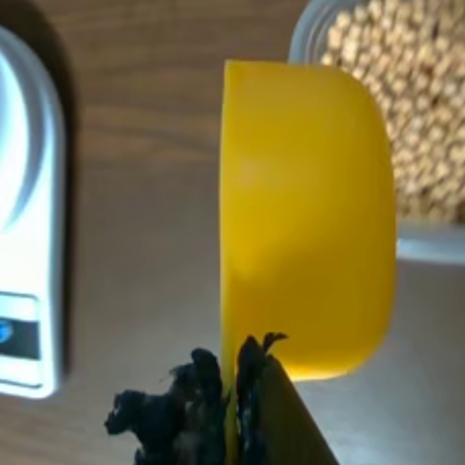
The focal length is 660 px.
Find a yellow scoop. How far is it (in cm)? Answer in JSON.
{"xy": [308, 217], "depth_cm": 10.8}
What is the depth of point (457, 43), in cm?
26.9
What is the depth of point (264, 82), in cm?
11.8
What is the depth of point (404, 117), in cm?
27.4
